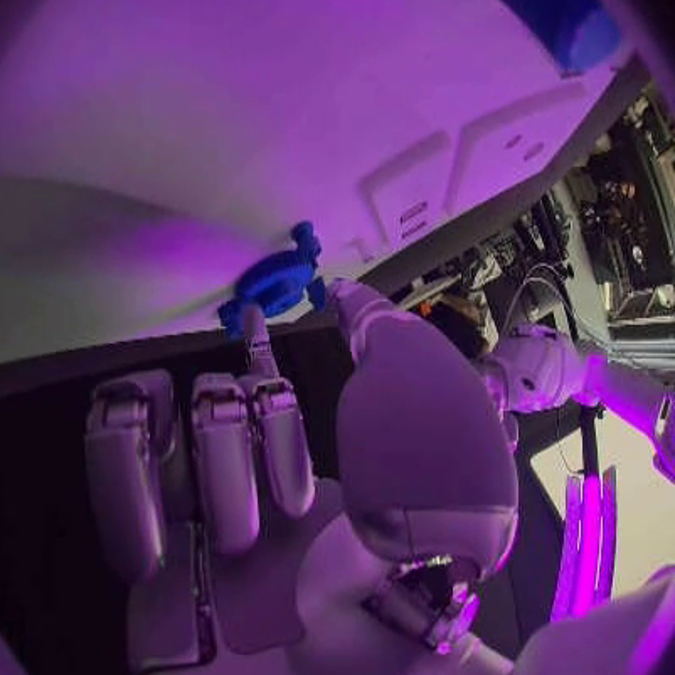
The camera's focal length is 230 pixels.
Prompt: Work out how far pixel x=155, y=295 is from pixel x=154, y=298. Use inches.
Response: 0.1 in

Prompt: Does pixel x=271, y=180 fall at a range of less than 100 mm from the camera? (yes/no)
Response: Yes

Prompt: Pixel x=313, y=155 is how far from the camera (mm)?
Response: 80 mm

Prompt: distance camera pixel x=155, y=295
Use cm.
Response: 9.9 cm

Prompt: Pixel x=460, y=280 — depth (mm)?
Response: 1381 mm

